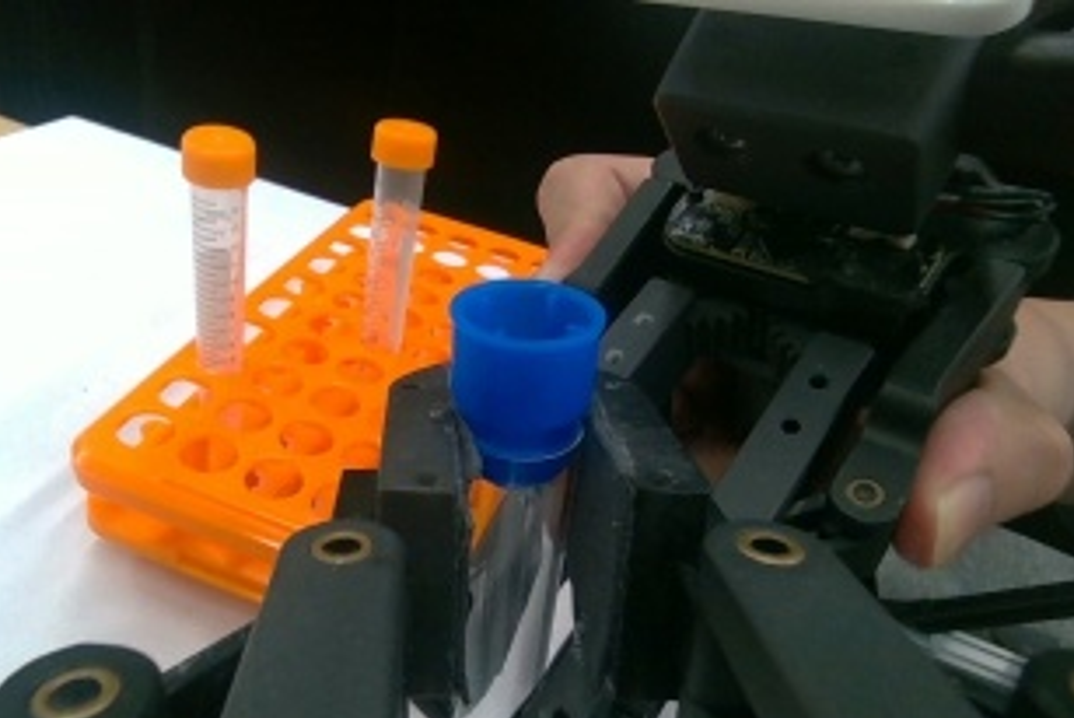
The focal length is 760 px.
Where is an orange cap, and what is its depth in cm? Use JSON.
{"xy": [215, 148], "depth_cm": 21.6}
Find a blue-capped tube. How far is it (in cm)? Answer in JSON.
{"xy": [509, 306], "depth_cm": 9.9}
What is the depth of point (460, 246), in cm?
38.4
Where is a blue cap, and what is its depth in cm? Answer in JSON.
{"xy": [505, 362], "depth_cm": 8.7}
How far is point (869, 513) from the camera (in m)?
0.111
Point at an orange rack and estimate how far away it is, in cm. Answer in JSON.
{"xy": [211, 460], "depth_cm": 24.2}
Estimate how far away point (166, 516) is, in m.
0.224
